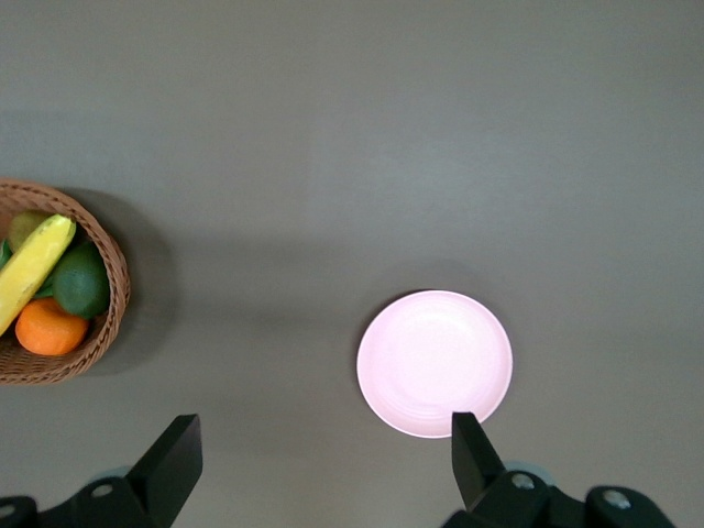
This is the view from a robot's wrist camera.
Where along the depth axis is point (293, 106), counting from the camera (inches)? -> Its depth is about 20.7 inches.
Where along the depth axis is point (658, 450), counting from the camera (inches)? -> Its depth is about 22.8 inches.
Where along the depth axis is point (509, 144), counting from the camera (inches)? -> Its depth is about 20.7 inches.
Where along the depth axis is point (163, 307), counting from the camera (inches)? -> Its depth is about 22.2 inches.
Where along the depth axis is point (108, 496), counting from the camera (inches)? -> Its depth is about 4.0 inches.
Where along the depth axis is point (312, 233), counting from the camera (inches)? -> Its depth is about 21.5 inches.
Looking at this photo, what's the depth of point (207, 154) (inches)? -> Maybe 21.1 inches.
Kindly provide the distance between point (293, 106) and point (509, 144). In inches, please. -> I get 10.7 inches.
